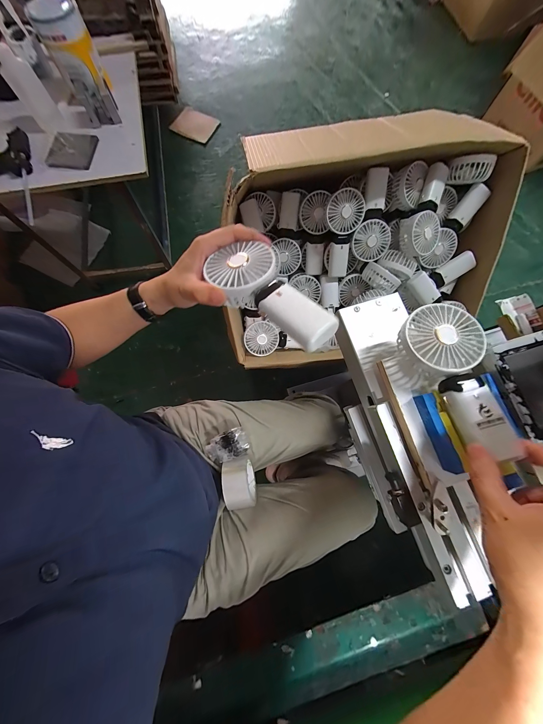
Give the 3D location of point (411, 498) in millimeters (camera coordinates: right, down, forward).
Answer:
(176, 173, 313)

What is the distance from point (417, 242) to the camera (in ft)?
1.816

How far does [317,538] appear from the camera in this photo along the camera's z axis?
0.428 metres

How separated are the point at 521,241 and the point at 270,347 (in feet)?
5.698

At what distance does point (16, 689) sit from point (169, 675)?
20.14 inches

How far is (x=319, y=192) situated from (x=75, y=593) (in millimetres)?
724

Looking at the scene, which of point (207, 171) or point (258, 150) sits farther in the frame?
point (207, 171)

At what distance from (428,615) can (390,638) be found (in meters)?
0.081

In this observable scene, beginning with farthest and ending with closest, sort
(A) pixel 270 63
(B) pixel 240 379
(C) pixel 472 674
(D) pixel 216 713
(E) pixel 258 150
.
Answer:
(A) pixel 270 63
(B) pixel 240 379
(E) pixel 258 150
(D) pixel 216 713
(C) pixel 472 674

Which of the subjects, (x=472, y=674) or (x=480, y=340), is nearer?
(x=472, y=674)

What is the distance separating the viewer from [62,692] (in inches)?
5.58

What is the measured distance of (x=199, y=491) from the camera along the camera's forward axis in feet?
1.233

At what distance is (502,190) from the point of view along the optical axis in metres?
0.531

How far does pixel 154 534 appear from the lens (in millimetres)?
259

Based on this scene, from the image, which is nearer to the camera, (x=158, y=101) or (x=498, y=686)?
(x=498, y=686)

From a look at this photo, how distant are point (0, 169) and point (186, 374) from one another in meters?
0.813

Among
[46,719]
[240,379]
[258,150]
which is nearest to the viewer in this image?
[46,719]

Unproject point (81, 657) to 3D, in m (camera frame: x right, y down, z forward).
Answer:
(-0.120, 0.186, 0.157)

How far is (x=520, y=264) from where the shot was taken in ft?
4.557

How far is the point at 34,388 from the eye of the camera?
0.226 metres

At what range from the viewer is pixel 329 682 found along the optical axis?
43.1 centimetres

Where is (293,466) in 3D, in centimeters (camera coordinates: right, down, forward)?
(7.7, 36.1, 85.7)

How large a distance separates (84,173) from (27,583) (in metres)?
0.775
